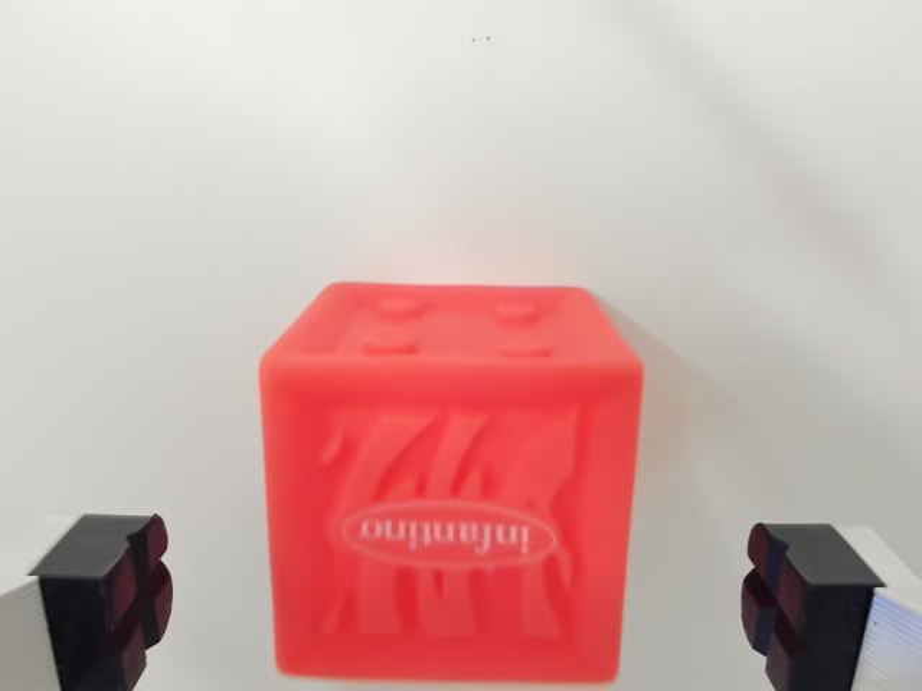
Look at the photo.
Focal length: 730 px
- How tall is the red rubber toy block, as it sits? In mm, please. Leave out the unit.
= 48
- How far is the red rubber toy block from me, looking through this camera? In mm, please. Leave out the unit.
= 106
